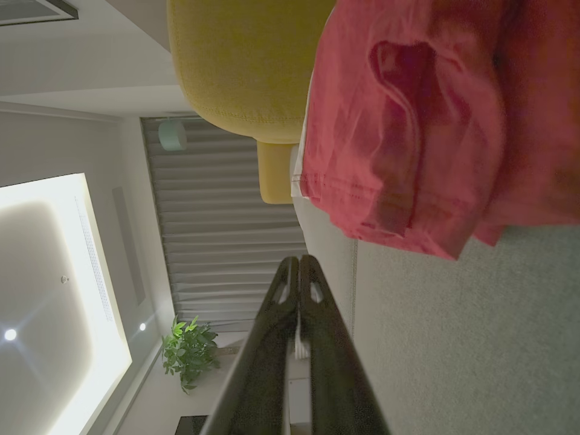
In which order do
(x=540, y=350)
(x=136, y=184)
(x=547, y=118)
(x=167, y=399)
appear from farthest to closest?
(x=136, y=184)
(x=167, y=399)
(x=540, y=350)
(x=547, y=118)

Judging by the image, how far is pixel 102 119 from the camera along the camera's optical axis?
3320 millimetres

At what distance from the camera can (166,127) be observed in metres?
3.224

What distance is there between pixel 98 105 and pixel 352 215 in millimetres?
3050

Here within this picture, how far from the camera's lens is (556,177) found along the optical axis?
0.096 metres

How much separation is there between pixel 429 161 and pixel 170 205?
165.23 inches

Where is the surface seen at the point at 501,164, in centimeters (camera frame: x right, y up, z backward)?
(7.6, 1.9, -10.6)

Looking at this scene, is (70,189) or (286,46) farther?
(70,189)

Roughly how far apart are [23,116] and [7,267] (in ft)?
3.870

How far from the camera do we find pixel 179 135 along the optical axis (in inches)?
128.83

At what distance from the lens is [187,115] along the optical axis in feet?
11.826

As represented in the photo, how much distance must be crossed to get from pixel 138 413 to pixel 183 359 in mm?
704

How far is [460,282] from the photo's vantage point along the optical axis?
0.178 meters

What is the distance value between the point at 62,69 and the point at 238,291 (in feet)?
10.631

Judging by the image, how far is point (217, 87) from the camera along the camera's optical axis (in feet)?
1.682

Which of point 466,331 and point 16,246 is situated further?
point 16,246

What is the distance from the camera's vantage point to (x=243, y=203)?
399.9 cm

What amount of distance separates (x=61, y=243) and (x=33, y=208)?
45.3 centimetres

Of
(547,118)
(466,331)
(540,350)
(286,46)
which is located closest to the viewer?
(547,118)

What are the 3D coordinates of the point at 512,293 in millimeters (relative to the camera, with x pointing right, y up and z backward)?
(111, -38, -141)

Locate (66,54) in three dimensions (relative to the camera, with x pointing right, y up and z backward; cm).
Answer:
(-125.9, 91.6, -172.1)

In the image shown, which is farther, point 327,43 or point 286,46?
point 286,46

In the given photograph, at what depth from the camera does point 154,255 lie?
13.447 ft
